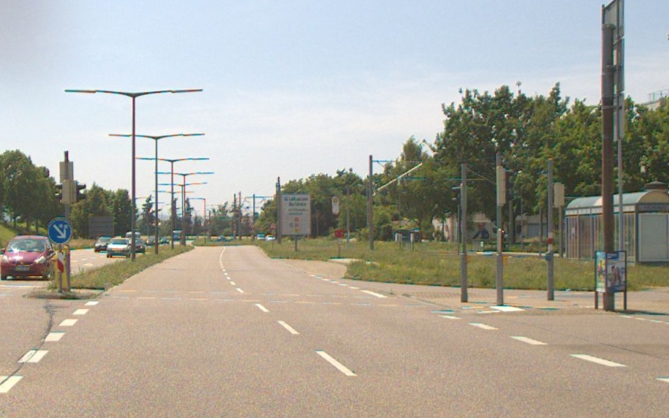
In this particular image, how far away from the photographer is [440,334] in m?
19.9

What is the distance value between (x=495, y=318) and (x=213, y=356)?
10387mm

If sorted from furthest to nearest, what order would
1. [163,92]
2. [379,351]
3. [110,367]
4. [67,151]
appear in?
[163,92]
[67,151]
[379,351]
[110,367]

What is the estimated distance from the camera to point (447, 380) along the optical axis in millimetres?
13251

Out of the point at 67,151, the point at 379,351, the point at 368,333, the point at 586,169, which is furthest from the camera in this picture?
the point at 586,169

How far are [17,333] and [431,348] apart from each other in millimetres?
6593

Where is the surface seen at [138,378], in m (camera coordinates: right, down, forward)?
(-2.14, 1.77, 12.77)

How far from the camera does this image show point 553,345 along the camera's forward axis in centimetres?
1829

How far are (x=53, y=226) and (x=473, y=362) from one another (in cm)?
1695

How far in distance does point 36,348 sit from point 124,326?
414cm

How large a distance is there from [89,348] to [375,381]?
5269 mm

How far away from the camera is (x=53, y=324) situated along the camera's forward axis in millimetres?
20306

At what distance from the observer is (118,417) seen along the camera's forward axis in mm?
9975

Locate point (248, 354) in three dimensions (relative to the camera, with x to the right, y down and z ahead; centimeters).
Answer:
(-116, 187, 1584)

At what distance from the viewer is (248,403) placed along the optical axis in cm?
1106

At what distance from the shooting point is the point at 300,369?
14.1 m

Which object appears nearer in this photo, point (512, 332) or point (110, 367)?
point (110, 367)

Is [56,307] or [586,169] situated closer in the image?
[56,307]

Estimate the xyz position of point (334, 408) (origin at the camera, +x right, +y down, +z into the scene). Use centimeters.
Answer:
(0, 174, 1082)

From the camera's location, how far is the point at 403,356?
636 inches

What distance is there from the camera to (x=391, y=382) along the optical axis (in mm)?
12869

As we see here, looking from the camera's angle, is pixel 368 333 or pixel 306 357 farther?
pixel 368 333

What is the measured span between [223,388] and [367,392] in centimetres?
146
